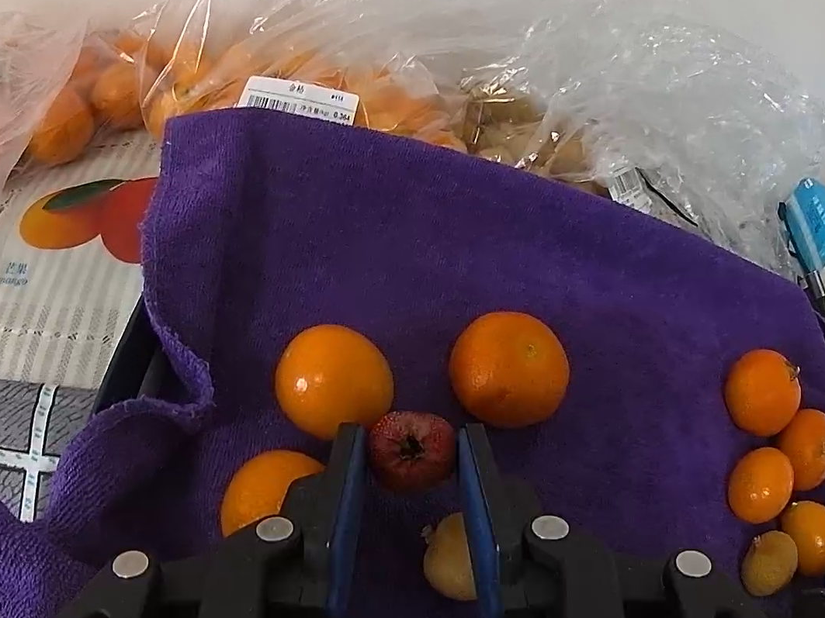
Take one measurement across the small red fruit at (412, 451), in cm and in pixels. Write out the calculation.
Actual size ≈ 2.0 cm
Edge pixels: (412, 412), (412, 491)
Size in the image = 491 - 412 = 79 px
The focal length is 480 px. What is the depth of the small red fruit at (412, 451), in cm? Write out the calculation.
Depth = focal length × actual size / size in the image = 480 × 2.0 / 79 = 12.2 cm
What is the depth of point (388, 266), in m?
0.19
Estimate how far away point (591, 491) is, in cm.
15.4
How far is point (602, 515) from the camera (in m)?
0.15
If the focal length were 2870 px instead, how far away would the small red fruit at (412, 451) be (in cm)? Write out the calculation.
Depth = focal length × actual size / size in the image = 2870 × 2.0 / 79 = 72.7 cm
